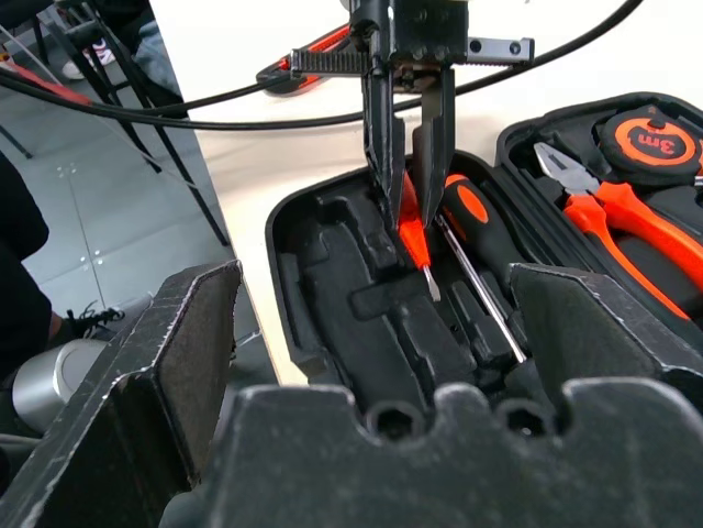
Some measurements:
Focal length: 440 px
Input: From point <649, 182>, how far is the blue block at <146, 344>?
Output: can't see any blue block
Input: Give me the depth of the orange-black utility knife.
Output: 36.6 cm
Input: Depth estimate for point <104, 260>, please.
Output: 121.5 cm
